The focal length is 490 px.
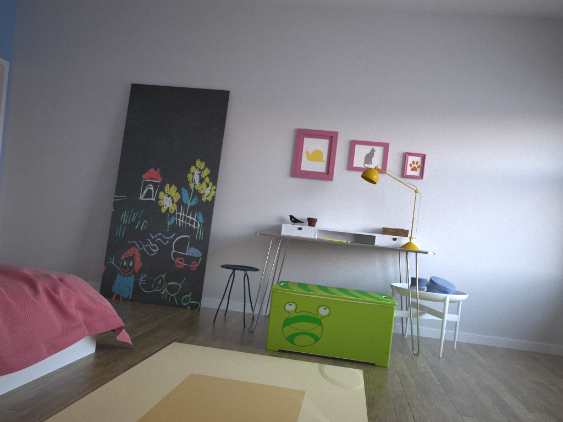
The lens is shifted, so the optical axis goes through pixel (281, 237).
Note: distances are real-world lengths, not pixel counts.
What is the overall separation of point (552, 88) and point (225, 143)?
9.43 ft

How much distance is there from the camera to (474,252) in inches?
166

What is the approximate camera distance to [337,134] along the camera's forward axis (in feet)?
14.3

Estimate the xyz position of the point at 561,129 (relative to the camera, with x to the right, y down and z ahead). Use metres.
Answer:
(2.37, -0.91, 4.12)

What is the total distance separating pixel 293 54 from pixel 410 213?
1.79m

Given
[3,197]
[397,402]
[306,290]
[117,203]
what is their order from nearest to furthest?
[397,402] → [306,290] → [117,203] → [3,197]

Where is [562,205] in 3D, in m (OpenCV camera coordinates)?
(2.38, -0.27, 4.12)

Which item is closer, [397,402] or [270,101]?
[397,402]

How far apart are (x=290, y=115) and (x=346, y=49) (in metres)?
0.76

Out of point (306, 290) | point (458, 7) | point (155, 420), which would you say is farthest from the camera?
point (458, 7)

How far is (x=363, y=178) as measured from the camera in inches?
158

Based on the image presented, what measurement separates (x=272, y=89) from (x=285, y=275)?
5.60 ft

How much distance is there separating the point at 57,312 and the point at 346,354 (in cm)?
174

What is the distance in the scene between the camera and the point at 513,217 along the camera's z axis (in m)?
4.17

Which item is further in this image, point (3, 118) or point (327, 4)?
point (3, 118)

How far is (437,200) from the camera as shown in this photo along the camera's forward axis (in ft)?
14.0

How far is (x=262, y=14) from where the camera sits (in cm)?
446

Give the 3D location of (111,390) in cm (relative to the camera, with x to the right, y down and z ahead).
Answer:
(-76, 68, 217)

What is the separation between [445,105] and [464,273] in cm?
147

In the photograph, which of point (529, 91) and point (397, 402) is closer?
point (397, 402)

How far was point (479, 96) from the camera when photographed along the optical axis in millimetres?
4204

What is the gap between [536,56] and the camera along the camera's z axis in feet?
13.6

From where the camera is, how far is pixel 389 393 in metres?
2.58
